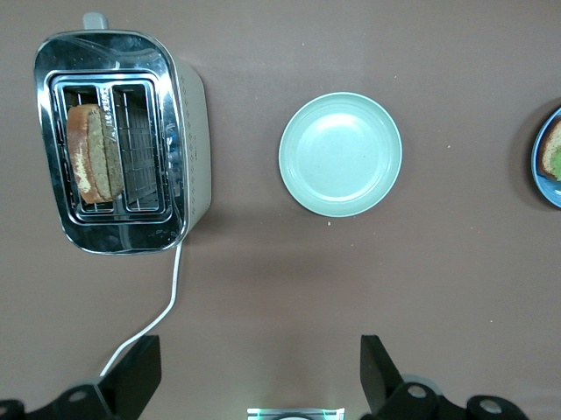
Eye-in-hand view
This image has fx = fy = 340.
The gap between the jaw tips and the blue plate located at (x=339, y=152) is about 44.1cm.
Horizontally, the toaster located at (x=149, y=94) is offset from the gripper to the left.
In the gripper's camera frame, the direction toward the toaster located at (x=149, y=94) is up.
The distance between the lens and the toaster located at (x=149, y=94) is 36.2cm.
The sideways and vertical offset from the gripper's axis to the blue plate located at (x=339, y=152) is 10.2cm to the right and 12.8cm up.
